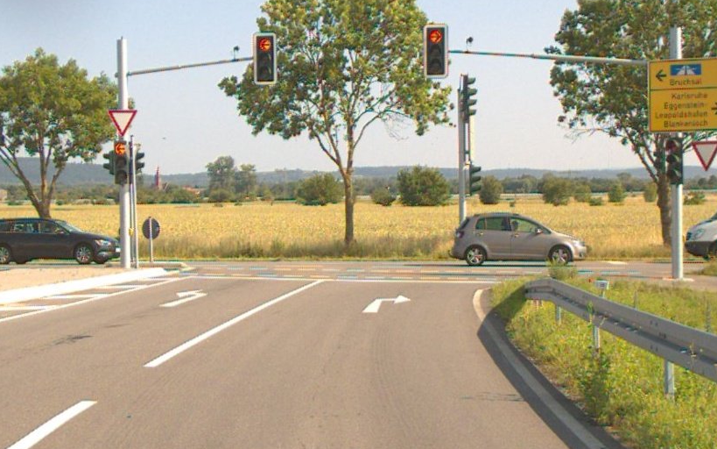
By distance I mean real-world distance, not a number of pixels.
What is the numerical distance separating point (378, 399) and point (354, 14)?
5155cm

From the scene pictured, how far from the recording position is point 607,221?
78.9m

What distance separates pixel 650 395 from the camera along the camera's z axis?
37.6 ft

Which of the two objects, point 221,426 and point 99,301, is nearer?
point 221,426

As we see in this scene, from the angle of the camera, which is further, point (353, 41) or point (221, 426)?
point (353, 41)

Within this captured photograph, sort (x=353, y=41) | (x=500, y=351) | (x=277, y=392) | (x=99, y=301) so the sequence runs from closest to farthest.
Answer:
(x=277, y=392), (x=500, y=351), (x=99, y=301), (x=353, y=41)

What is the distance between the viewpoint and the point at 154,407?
1136 centimetres

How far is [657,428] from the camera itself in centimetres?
996

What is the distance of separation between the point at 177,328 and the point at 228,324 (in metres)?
1.26

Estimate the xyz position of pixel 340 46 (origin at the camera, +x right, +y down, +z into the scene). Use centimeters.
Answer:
(-85, -793, 6645)

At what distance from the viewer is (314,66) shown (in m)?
62.7

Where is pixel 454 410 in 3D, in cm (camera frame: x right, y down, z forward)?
(79, 145, 1163)

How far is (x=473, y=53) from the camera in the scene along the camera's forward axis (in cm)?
3706

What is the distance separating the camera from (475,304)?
26.1 metres

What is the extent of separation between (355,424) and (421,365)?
4759mm

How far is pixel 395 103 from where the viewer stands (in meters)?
64.5

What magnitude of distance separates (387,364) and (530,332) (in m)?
3.74

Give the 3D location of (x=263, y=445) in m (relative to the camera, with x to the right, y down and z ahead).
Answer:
(-0.64, 1.41, 9.47)

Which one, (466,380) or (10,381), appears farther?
(466,380)

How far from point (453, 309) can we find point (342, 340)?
275 inches

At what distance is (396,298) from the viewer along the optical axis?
27.4 metres

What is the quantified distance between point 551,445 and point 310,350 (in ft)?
23.5

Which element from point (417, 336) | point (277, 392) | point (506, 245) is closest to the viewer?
point (277, 392)
